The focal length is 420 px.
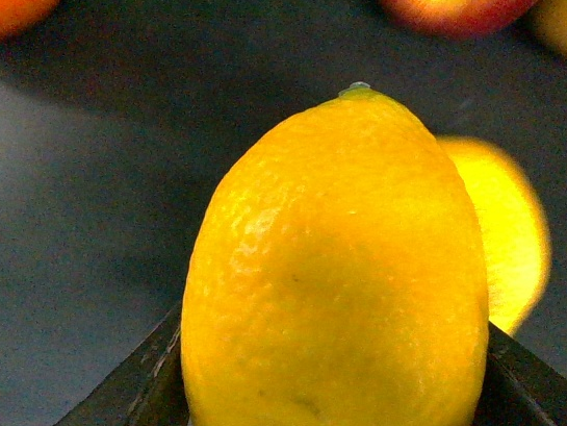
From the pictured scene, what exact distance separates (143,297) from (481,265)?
0.512 ft

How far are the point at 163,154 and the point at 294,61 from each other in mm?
84

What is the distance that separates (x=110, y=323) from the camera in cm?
18.7

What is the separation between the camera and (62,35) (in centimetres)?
21.1

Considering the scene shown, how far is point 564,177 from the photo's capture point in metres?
0.223

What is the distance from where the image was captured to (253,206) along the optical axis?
0.228 ft

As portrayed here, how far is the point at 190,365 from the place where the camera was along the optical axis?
7.3cm

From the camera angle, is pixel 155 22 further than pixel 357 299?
Yes

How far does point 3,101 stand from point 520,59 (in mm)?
260

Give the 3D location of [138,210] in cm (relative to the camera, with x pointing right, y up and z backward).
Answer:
(-7.0, 0.1, -19.9)

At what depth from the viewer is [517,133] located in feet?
0.731

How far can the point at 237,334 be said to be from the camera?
0.066 m

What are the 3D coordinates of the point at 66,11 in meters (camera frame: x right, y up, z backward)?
(-0.105, 0.097, -0.200)

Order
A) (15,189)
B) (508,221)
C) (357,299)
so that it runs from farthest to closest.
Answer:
(15,189) → (508,221) → (357,299)

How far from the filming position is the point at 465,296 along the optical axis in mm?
70

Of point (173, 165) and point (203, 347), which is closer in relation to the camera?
point (203, 347)

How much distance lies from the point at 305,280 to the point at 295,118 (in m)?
0.034

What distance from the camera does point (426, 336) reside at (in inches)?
2.55

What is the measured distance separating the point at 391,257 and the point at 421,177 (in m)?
0.017

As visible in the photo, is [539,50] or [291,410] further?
[539,50]

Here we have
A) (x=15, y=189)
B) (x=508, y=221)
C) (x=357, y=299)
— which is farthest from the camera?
(x=15, y=189)

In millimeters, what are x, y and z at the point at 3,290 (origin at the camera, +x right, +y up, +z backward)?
(-127, -35, -186)

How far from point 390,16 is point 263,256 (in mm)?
183
